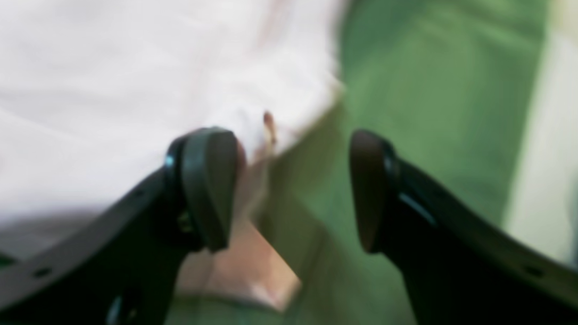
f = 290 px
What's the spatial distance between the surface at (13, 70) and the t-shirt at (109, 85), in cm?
6.2 cm
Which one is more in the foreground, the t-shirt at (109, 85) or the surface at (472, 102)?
the t-shirt at (109, 85)
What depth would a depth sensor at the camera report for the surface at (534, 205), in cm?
30.5 cm
